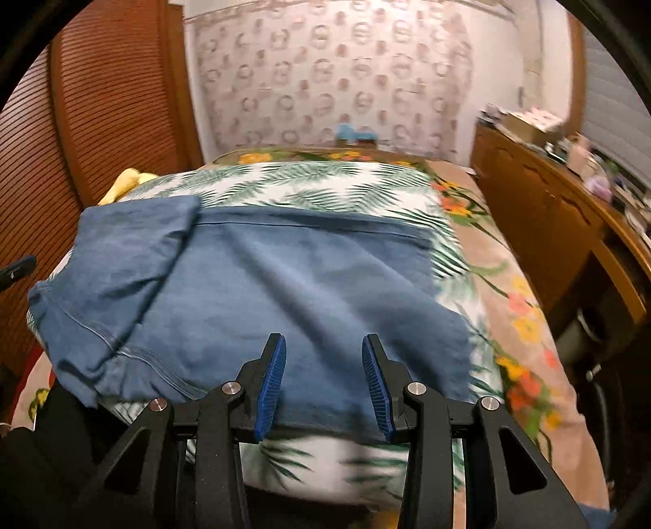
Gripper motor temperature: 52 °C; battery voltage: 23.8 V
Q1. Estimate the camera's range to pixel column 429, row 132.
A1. 158.3 cm

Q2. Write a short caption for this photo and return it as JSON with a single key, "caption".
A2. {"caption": "Two gripper jaws reach toward blue denim lying on a leaf-print cover in a bedroom"}

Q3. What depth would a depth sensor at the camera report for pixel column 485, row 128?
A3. 133.0 cm

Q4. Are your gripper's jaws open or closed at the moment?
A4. The jaws are open, with a gap between their blue pads.

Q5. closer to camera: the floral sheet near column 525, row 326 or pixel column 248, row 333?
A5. pixel column 248, row 333

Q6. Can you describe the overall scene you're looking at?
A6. You're in a bedroom, facing a bed with a floral sheet and a white cover printed with green palm leaves, on which a blue denim garment is laid out. Brown slatted wood panels stand on the left, a patterned curtain hangs at the back, and a wooden cabinet with items on top runs along the right. Your black gripper jaws with blue pads are in the foreground.

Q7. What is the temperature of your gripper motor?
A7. 52 °C

